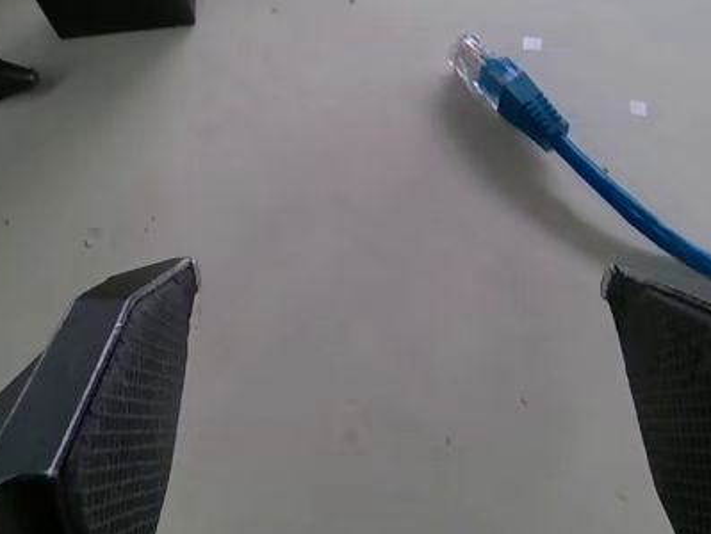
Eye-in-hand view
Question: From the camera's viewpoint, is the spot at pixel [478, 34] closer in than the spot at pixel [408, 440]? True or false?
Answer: False.

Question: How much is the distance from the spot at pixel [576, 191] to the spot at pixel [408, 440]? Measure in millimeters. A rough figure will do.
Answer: 82 mm.

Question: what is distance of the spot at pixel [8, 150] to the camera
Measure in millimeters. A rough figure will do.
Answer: 201 mm.

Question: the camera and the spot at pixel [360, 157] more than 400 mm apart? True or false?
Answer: False.

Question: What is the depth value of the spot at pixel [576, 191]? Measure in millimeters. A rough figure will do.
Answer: 192 mm.

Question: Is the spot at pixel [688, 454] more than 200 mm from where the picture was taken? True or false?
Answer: False.

